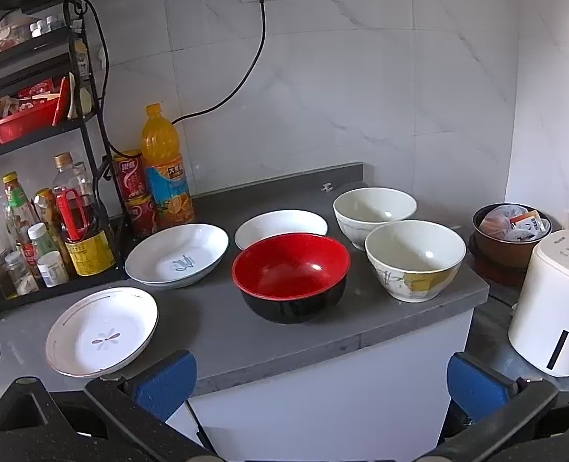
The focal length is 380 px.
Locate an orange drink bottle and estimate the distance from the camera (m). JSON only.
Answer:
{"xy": [166, 166], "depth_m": 0.753}

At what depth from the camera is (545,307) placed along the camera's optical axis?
60.5cm

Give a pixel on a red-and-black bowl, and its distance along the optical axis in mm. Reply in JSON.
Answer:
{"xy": [292, 277], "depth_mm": 596}

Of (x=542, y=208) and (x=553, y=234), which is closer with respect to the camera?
(x=553, y=234)

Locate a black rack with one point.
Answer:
[22, 150]

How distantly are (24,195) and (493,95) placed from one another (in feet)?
4.022

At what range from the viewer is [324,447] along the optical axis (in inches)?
24.90

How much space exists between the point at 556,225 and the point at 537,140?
0.265m

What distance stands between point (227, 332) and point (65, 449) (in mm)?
505

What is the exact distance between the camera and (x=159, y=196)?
0.781m

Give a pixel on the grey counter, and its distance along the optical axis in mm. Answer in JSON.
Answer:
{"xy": [216, 328], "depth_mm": 552}

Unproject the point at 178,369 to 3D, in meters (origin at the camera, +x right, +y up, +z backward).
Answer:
(-0.034, -0.042, -0.112)

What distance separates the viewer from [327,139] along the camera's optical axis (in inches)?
36.19

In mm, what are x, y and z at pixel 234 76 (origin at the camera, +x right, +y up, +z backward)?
(-113, 337, -792)

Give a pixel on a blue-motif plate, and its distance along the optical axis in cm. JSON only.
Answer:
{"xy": [177, 255], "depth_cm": 74.3}

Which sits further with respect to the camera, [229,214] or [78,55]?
[229,214]

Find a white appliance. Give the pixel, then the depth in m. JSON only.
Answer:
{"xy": [566, 302], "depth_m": 0.557}

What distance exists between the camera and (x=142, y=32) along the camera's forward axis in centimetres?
69.4

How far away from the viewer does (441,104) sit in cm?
95.0

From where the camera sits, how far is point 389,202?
2.395 ft

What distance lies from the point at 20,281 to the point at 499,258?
1122 mm

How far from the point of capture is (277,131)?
0.878m

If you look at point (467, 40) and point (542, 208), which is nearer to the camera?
point (467, 40)
